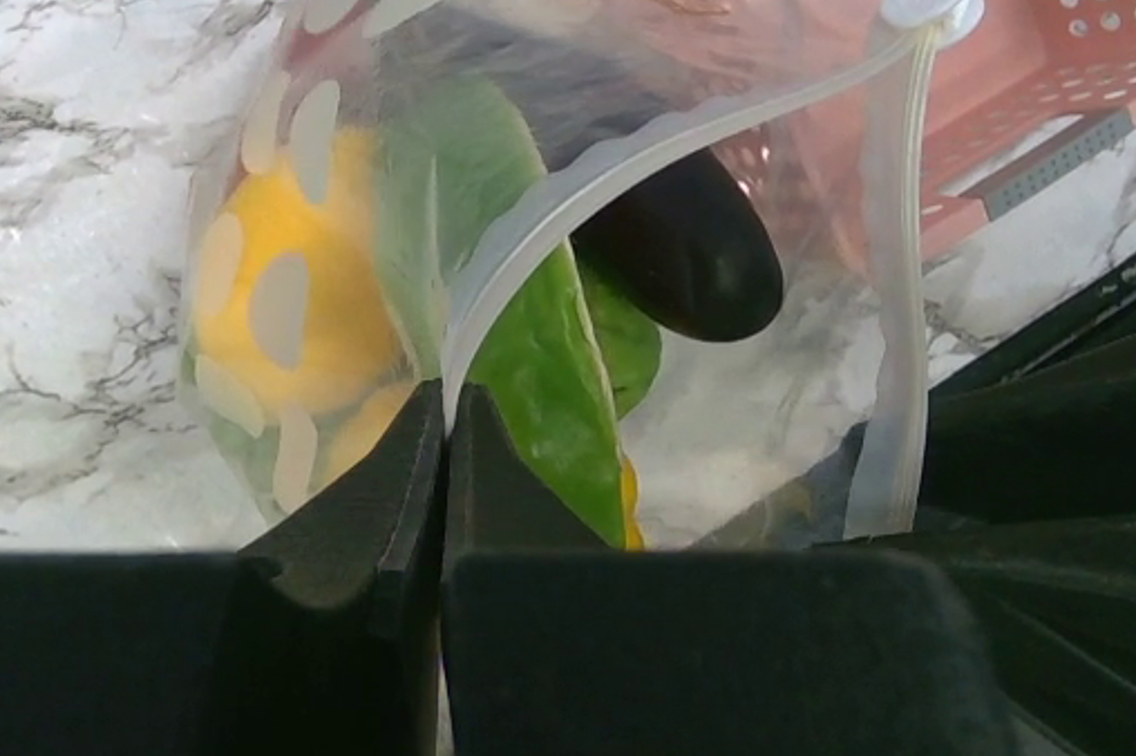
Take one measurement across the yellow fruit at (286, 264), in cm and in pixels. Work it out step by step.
True span ≈ 6.3 cm
Opposite edges: (274, 168), (306, 409)
Span in pixels = sqrt((306 - 274)^2 + (409 - 168)^2) = 243 px
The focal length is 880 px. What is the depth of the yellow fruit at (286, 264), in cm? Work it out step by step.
Distance from the camera = focal length * true span / span in pixels = 880 * 6.3 / 243 = 22.8 cm
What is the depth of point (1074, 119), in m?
0.370
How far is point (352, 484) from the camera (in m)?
0.097
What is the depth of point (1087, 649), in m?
0.151
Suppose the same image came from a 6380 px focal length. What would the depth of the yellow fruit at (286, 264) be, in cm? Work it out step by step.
Distance from the camera = focal length * true span / span in pixels = 6380 * 6.3 / 243 = 165.4 cm
